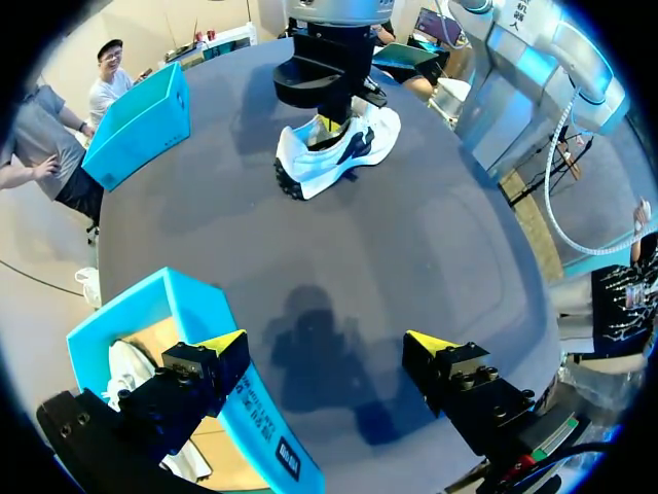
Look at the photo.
Q1. For the surface at x=240, y=111 and the surface at x=254, y=233, how much farther from the camera is the first?
A1. 102 mm.

Q2. What's the range from the camera to the surface at x=370, y=402?
A2. 266 mm.

Q3. Tell me how far into the scene the shoe at x=355, y=155 sits, measured from the camera.
A3. 349 mm.

Q4. Please tell me the depth of the surface at x=437, y=150 as seen from the camera.
A4. 425 mm.

Q5. I'd like to know which is nearer the camera: the surface at x=460, y=170 or the surface at x=309, y=372.
A5. The surface at x=309, y=372.

Q6. For this image, is the surface at x=283, y=222 less than 200 mm away from the camera? Yes or no?
A6. No.

